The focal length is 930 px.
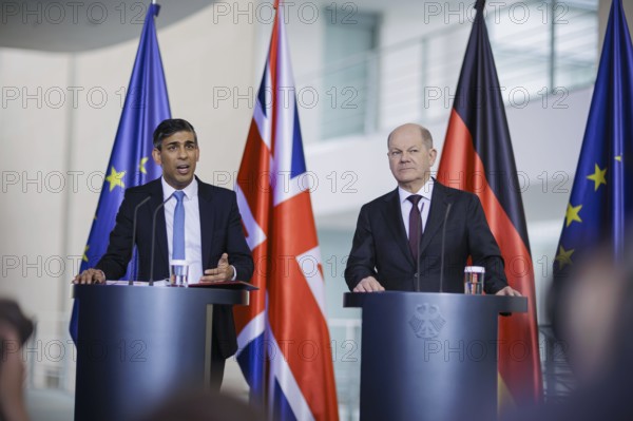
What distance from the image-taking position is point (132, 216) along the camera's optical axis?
12.8 ft

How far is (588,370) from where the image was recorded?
1.06 metres

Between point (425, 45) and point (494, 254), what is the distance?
8061 millimetres

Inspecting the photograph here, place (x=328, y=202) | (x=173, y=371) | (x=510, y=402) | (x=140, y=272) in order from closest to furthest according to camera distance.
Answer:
(x=173, y=371) < (x=140, y=272) < (x=510, y=402) < (x=328, y=202)

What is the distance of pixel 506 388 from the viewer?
464 centimetres

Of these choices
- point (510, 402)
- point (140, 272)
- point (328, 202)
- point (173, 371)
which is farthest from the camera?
point (328, 202)

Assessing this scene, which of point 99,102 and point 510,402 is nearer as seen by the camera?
point 510,402

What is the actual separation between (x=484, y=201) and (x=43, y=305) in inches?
354

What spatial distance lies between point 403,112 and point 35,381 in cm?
579

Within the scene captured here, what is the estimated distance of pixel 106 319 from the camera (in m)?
3.26

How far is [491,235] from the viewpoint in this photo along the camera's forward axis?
12.6 feet

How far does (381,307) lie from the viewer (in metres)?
3.31

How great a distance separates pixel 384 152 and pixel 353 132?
2.40 meters

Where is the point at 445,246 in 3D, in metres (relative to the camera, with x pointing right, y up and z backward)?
(0.53, -0.15, -3.80)

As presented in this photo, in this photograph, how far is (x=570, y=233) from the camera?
15.8 feet

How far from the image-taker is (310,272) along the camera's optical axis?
4965 millimetres

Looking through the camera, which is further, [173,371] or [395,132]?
[395,132]

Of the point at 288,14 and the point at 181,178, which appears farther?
the point at 288,14

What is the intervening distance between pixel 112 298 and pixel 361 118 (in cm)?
968

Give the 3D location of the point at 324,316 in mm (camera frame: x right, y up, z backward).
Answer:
(42, -564, -4969)

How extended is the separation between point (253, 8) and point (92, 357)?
29.6 ft

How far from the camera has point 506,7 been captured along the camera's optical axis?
11062mm

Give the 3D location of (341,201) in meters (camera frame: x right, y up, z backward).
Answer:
(0.30, 0.12, -11.39)
